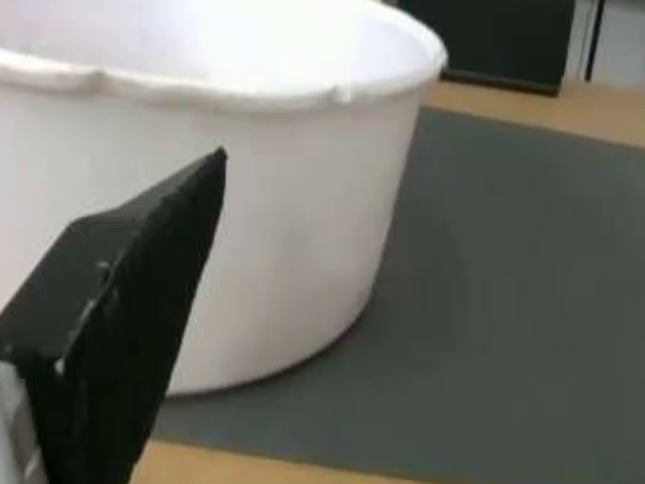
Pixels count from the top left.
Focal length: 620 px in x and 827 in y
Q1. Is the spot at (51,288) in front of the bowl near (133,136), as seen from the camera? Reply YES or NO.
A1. YES

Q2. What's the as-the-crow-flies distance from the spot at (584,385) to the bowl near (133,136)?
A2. 206 mm

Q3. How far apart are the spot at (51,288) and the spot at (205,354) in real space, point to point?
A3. 147 mm

